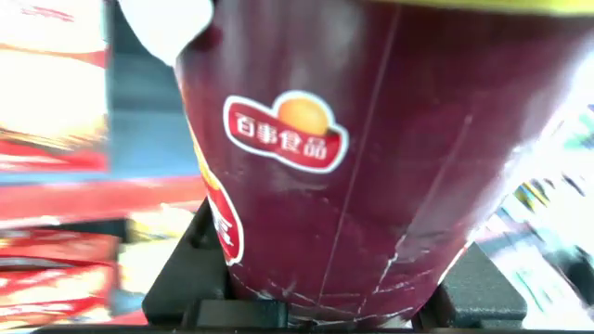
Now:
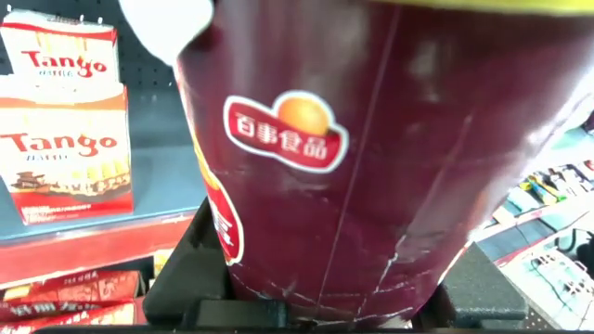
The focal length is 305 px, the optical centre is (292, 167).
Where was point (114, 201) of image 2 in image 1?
[86, 158]
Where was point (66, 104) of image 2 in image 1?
[35, 50]
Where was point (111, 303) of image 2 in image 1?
[85, 263]
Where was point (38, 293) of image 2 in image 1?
[14, 248]
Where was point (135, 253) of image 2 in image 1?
[105, 213]
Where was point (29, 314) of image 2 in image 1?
[4, 267]
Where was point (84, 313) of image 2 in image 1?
[59, 271]
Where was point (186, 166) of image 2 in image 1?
[166, 133]
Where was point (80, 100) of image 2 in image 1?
[51, 48]
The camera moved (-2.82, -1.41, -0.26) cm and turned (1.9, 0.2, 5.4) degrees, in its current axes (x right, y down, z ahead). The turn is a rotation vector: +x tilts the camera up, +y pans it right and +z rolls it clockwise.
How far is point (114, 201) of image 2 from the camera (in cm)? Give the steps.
In image 1: (86, 158)
Lens distortion: small
Without the rotation = (86, 158) rotated by (-1.9, -0.2, -5.4) degrees = (85, 188)
Parallax in x = 85 - 114 = -29 px
Pixels from centre = 85 - 292 = -207 px
Depth = (focal length * move right - pixels from centre * move ahead) / parallax = (305 * (-2.82) - (-207) * (-0.26)) / (-29) = (-860.1 - 53.82) / (-29) = -913.92 / (-29) = 31.5 cm
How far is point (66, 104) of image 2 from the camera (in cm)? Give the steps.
In image 1: (35, 50)
Lens distortion: small
Without the rotation = (35, 50) rotated by (-1.9, -0.2, -5.4) degrees = (27, 86)
Parallax in x = 27 - 66 = -39 px
Pixels from centre = 27 - 292 = -265 px
Depth = (focal length * move right - pixels from centre * move ahead) / parallax = (305 * (-2.82) - (-265) * (-0.26)) / (-39) = (-860.1 - 68.9) / (-39) = -929 / (-39) = 23.8 cm
